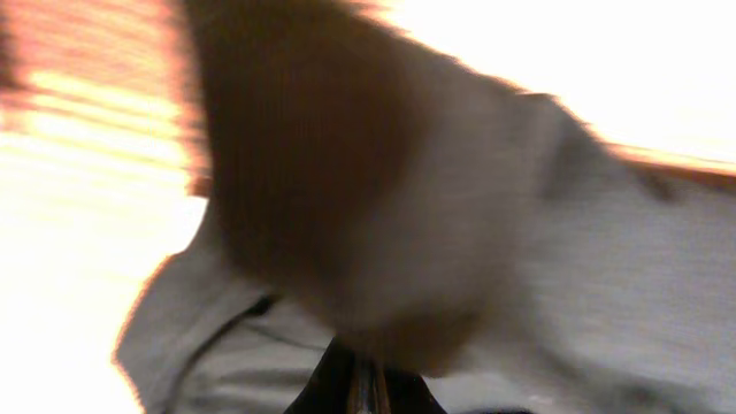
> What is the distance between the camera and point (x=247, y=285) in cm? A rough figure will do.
13
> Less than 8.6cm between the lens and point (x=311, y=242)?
nope
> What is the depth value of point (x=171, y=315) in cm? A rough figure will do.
15
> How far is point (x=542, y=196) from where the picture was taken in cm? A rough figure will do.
11
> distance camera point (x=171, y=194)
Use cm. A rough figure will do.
12
